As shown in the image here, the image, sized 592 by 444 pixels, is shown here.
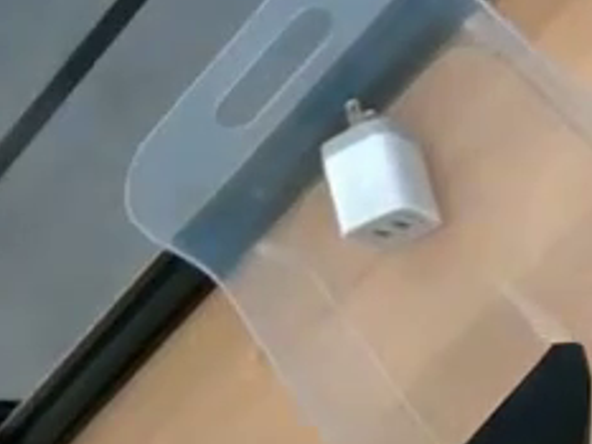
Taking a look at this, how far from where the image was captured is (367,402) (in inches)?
12.85

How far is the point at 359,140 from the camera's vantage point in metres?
0.311

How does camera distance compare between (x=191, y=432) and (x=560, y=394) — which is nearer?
(x=560, y=394)

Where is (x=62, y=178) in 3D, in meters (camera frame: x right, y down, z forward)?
(-0.431, -0.082, 1.752)

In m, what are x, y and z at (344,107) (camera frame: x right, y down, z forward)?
(0.021, -0.046, 0.342)

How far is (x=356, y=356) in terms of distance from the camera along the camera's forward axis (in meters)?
0.334

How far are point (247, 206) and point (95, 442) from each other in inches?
5.36

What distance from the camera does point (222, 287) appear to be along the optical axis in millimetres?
381

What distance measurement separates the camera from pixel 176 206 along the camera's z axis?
33.4 centimetres

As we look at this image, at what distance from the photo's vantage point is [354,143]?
1.025 ft

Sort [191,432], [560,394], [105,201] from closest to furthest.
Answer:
[560,394], [191,432], [105,201]

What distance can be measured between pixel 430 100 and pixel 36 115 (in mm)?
1608

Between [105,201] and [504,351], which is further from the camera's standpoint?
[105,201]

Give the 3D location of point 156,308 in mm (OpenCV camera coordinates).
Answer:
(-58, 38, 384)

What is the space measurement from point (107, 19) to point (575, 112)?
1598mm

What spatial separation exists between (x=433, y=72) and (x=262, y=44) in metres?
0.079

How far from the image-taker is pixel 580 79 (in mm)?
302

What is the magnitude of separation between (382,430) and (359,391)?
0.018 metres

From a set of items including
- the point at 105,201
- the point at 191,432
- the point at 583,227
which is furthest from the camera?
the point at 105,201

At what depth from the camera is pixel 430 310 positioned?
0.319 m

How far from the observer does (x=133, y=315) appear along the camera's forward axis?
1.265 feet

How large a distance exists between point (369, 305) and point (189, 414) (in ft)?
0.323
